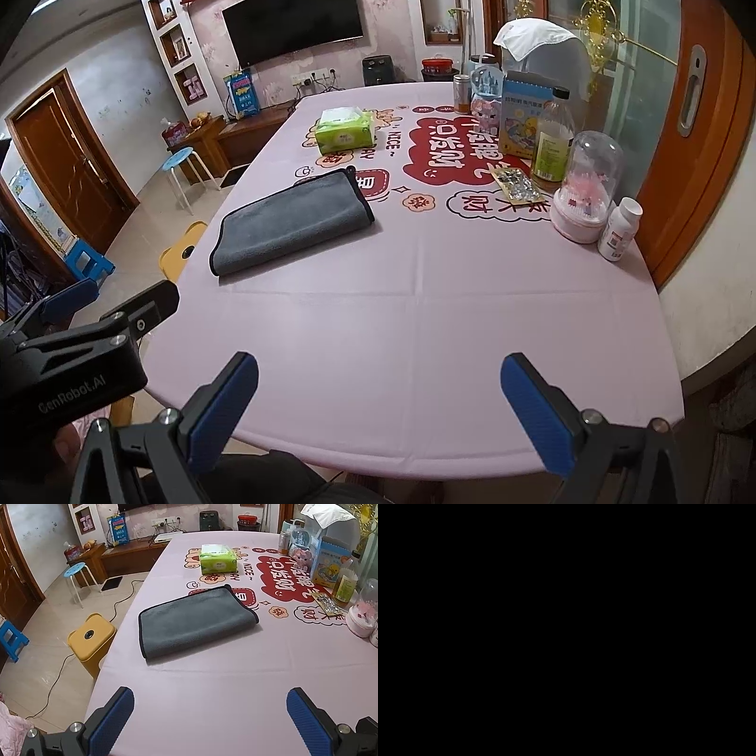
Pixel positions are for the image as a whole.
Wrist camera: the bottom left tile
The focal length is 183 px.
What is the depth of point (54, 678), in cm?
122.1
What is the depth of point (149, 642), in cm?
41.8
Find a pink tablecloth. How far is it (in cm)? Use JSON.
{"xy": [239, 688], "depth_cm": 36.1}
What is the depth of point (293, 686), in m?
0.353
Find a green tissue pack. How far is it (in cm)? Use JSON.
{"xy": [218, 561], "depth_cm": 61.1}
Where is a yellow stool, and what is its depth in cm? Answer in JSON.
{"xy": [91, 641], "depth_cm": 88.5}
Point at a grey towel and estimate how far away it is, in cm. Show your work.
Position in the image: (194, 623)
Opposite edges: (138, 639), (244, 605)
Size in pixels = √((244 - 138)² + (639 - 605)²) = 111 px
True size ≈ 29.7 cm
Distance from the camera = focal length · true size / size in pixels = 183 · 29.7 / 111 = 49.0 cm
